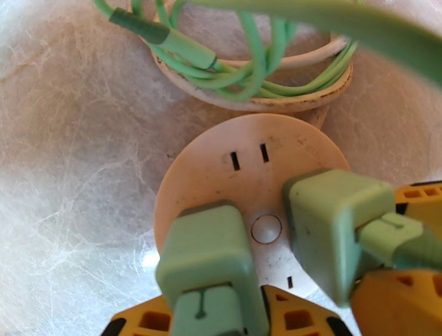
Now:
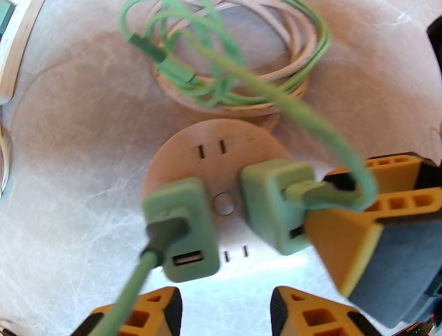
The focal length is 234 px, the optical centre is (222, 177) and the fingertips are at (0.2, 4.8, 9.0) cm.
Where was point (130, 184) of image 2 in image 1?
[77, 206]
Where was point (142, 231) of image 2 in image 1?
[97, 260]
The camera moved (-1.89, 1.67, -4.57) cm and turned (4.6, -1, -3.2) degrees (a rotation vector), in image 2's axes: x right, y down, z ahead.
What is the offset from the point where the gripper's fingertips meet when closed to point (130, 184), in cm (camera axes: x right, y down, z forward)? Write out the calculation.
Match in image 1: (77, 206)
Lens distortion: too large to triangulate
Depth ≈ 16.5 cm
Right of the camera ≈ -6.9 cm
Down from the camera ≈ 0.5 cm
From the fingertips = (right, down, depth) − fingertips = (-6.9, 0.5, 16.5) − (0.2, 4.8, 9.0) = (-7.1, -4.3, 7.5) cm
Between the fingers? no
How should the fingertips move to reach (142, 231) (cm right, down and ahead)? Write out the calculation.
Match in image 1: (97, 260)
Lens distortion: too large to triangulate
Depth ≈ 16.8 cm
Right of the camera ≈ -6.1 cm
Down from the camera ≈ 4.1 cm
From the fingertips = (right, down, depth) − fingertips = (-6.1, 4.1, 16.8) − (0.2, 4.8, 9.0) = (-6.3, -0.7, 7.8) cm
Between the fingers? no
